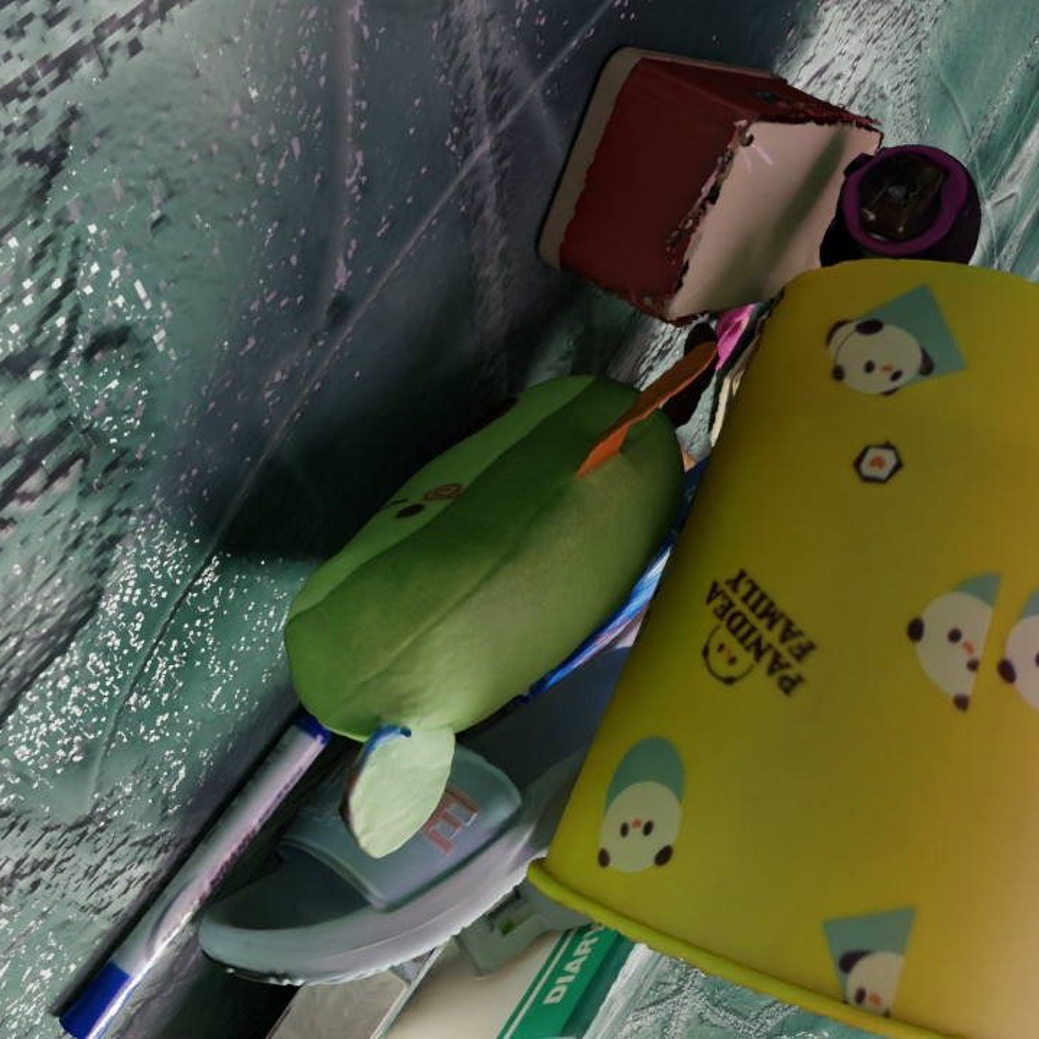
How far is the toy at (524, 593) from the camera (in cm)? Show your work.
Edges: (709, 328), (339, 735)
Physical size ≈ 20.3 cm
Apparent size = sqrt((709 - 339)^2 + (735 - 328)^2) = 550 px
Focal length ≈ 1320 px
Distance = focal length * physical size / apparent size = 1320 * 20.3 / 550 = 48.7 cm
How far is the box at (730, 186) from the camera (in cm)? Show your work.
Edges: (576, 132), (820, 245)
Physical size ≈ 10.8 cm
Apparent size = sqrt((820 - 576)^2 + (245 - 132)^2) = 269 px
Distance = focal length * physical size / apparent size = 1320 * 10.8 / 269 = 53.0 cm
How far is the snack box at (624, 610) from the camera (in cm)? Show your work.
Edges: (707, 457), (533, 697)
Physical size ≈ 14.9 cm
Apparent size = sqrt((707 - 533)^2 + (697 - 457)^2) = 296 px
Distance = focal length * physical size / apparent size = 1320 * 14.9 / 296 = 66.4 cm
